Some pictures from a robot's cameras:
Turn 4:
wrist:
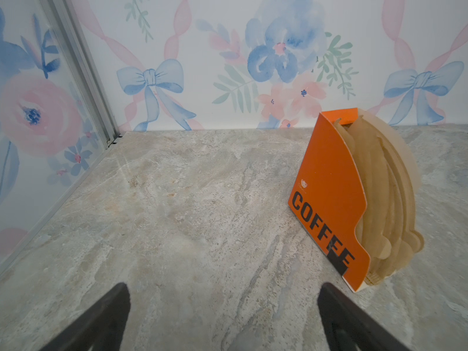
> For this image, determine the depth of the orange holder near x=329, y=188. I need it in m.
0.188
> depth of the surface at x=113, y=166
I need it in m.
0.345
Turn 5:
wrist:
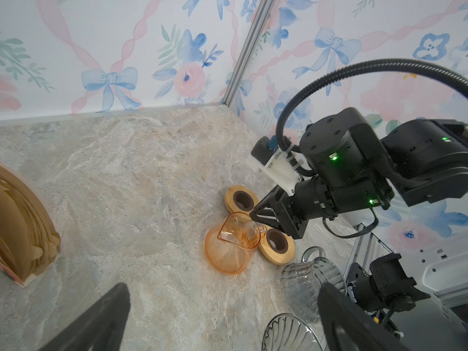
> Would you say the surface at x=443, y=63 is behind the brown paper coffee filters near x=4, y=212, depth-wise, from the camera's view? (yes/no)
Yes
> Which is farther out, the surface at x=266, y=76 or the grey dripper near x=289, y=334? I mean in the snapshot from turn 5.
surface at x=266, y=76
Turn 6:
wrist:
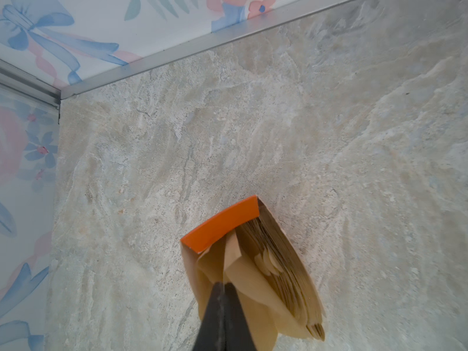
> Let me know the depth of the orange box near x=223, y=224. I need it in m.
0.117
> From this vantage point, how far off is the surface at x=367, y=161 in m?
0.199
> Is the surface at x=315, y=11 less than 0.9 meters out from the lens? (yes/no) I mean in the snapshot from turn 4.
Yes
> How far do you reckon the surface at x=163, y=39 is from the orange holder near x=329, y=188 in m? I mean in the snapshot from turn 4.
0.400
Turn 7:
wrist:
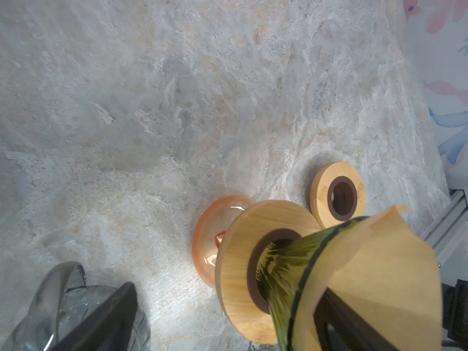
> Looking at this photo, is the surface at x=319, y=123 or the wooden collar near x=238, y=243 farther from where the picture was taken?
surface at x=319, y=123
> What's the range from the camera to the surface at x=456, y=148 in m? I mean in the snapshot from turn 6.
0.181
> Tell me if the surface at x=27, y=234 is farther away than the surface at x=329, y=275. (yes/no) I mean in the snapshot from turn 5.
No
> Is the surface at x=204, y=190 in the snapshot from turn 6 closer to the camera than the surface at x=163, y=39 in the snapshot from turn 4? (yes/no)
Yes
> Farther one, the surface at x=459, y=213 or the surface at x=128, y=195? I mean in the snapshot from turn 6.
surface at x=128, y=195
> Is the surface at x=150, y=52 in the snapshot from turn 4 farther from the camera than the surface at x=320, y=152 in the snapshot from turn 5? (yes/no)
Yes
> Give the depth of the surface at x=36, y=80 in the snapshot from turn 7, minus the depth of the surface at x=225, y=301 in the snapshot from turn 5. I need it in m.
-0.187
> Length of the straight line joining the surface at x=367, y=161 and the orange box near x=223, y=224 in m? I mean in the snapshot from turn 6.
0.165
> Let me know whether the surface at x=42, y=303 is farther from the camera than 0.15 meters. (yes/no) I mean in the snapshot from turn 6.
Yes
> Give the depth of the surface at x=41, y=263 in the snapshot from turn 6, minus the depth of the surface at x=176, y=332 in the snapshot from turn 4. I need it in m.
0.195
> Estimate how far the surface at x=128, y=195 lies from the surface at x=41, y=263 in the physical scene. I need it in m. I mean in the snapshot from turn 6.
0.259
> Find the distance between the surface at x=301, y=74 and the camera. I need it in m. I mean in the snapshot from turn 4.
0.427
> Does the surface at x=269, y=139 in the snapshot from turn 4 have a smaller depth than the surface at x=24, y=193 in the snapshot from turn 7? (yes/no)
No
